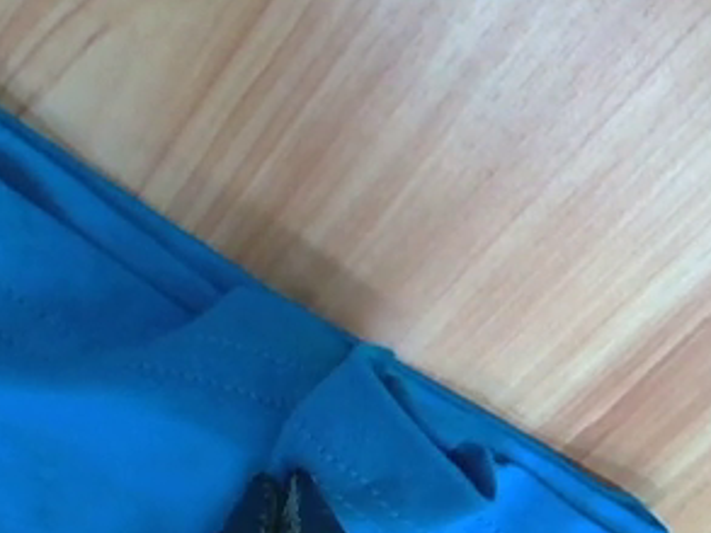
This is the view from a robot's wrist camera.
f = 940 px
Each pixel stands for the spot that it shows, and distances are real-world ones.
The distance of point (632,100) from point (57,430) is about 114mm.
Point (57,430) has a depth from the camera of 166mm.
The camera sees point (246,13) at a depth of 149mm.
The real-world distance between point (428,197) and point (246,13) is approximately 43mm.
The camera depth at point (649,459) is 190mm.
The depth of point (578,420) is 184mm.
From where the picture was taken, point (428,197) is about 163mm away.
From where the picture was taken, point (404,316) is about 172mm away.
